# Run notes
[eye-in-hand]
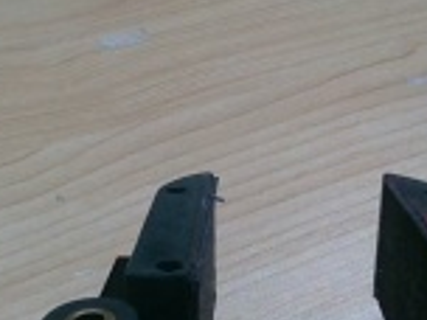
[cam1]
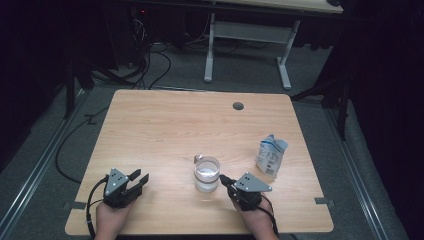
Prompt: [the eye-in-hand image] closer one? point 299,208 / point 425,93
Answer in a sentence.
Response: Comparing point 299,208 with point 425,93, the nearer to the camera is point 299,208.

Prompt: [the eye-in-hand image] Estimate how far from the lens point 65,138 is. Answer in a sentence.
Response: Point 65,138 sits 21 cm from the camera.

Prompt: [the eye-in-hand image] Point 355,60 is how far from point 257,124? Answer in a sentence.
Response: Measured point to point, point 257,124 and point 355,60 are 6 cm apart.

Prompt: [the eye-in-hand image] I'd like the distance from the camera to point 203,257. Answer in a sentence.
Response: The range from the camera to point 203,257 is 8 cm.

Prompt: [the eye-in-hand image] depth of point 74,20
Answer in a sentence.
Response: The camera's distance to point 74,20 comes out to 27 cm.

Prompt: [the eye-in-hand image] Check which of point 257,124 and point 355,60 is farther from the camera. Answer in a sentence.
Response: Between point 355,60 and point 257,124, the one that lies farther from the camera is point 355,60.

